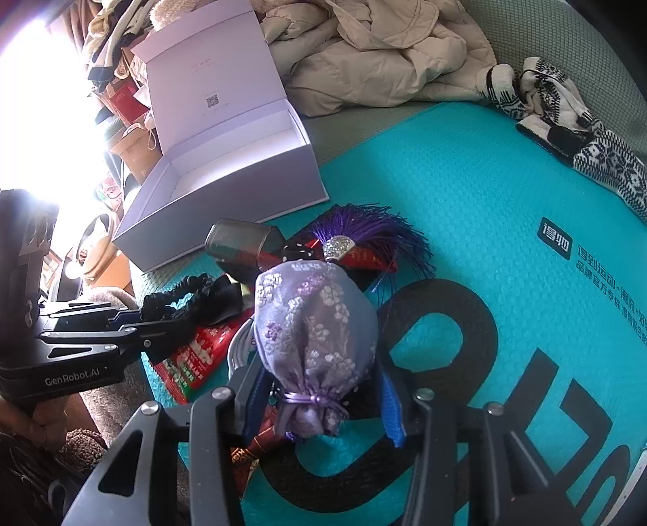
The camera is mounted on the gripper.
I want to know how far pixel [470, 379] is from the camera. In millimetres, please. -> About 118 millimetres.
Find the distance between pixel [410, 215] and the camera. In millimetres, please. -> About 192 millimetres.
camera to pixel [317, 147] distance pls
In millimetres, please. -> About 295 millimetres.
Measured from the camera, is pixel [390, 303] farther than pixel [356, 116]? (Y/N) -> N.
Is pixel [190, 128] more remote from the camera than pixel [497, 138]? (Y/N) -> Y.
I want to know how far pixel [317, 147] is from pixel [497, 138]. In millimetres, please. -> About 256 millimetres.
